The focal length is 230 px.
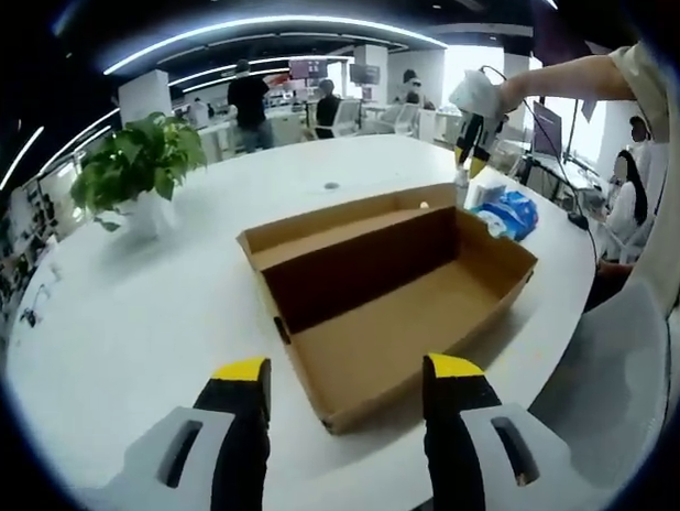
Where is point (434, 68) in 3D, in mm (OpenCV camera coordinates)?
(2136, -4342, 3760)

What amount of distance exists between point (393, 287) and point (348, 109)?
2768mm

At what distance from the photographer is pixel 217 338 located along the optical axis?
0.821 feet

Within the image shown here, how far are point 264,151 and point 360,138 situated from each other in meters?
0.478

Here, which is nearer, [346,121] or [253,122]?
[253,122]

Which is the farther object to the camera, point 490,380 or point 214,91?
point 214,91

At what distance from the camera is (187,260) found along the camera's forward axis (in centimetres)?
37.1

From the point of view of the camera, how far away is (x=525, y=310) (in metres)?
0.257

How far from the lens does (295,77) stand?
2.473m

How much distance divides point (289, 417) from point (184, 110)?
6682 millimetres

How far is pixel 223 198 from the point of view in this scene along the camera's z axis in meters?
0.567

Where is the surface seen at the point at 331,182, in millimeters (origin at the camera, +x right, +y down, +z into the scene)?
(-23, -195, 600)

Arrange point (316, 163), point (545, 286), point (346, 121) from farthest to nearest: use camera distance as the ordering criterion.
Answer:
point (346, 121), point (316, 163), point (545, 286)

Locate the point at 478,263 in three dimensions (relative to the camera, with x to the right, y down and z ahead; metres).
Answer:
(0.207, 0.012, 0.305)

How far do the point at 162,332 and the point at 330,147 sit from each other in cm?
90.6

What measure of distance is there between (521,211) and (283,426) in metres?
0.567

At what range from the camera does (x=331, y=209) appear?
40.1 cm

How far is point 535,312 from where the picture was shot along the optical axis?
25.1cm

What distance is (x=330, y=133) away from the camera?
2.490m

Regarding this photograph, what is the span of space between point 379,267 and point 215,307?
23.4 cm

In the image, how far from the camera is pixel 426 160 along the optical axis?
783 millimetres

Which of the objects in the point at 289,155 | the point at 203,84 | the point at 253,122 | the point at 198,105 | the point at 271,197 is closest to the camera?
the point at 271,197

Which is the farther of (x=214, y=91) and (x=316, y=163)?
(x=214, y=91)
